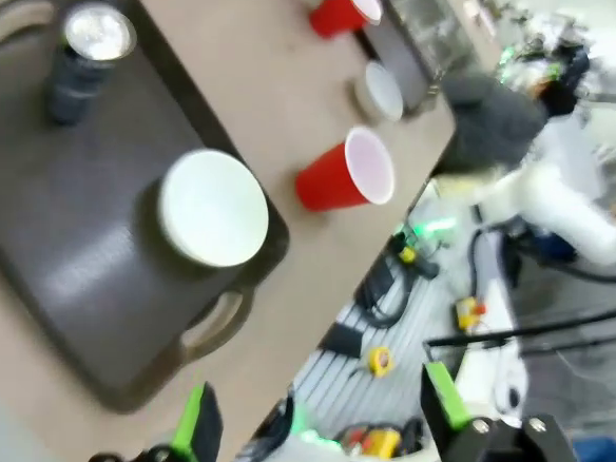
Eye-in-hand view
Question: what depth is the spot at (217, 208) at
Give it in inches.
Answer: It's roughly 13.2 in from the lens.

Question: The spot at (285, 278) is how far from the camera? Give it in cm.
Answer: 42.1 cm, roughly.

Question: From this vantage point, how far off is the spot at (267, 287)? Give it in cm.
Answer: Roughly 40.3 cm.

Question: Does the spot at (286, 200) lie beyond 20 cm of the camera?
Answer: yes

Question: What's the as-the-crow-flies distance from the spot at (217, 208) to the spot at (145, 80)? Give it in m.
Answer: It comes to 0.163 m.

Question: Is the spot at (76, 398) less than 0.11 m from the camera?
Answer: no

